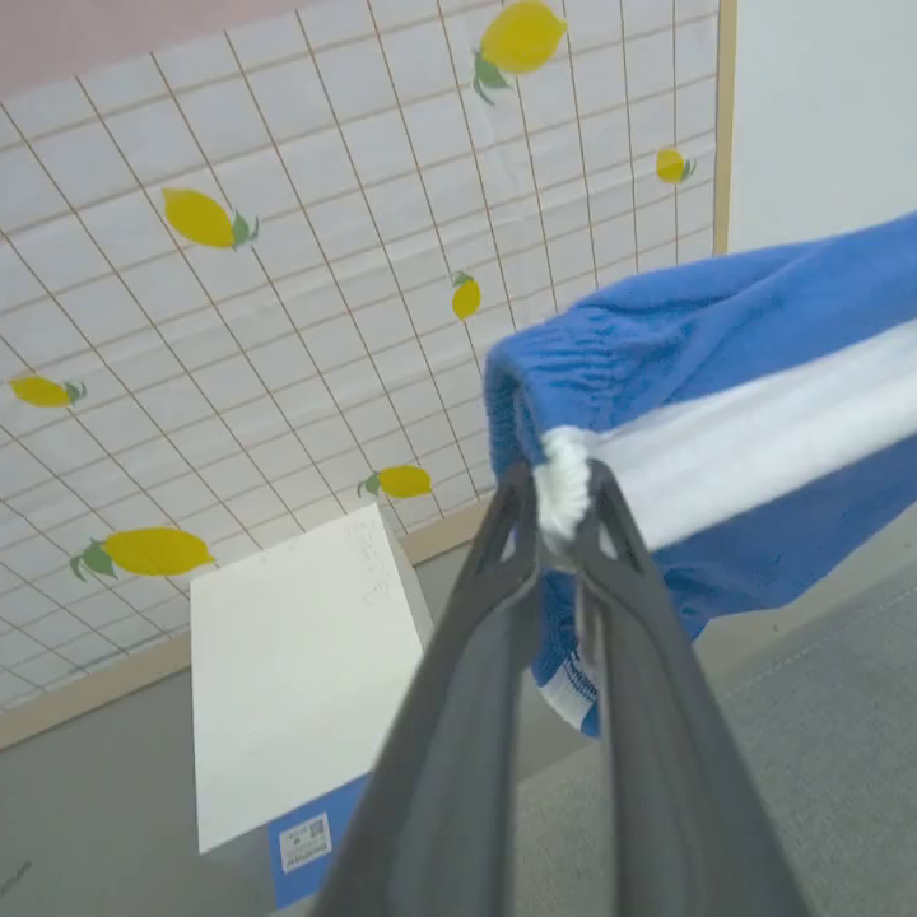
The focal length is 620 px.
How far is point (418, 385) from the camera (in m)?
0.648
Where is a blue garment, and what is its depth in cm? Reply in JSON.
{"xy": [715, 322], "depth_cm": 12.0}
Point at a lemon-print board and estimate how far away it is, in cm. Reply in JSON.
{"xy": [120, 310], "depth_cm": 48.6}
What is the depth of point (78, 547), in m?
0.601
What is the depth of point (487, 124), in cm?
51.4
